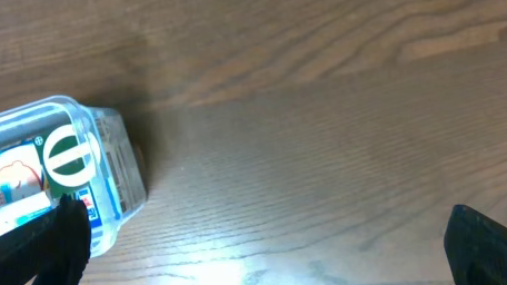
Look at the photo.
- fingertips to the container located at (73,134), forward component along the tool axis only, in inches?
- 7.9 inches
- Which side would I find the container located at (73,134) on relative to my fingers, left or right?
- Left
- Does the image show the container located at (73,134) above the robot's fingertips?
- Yes
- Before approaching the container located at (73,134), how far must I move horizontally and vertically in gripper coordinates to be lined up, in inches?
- 6.7 inches left, 3.4 inches down
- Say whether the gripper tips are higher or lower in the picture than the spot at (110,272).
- Higher
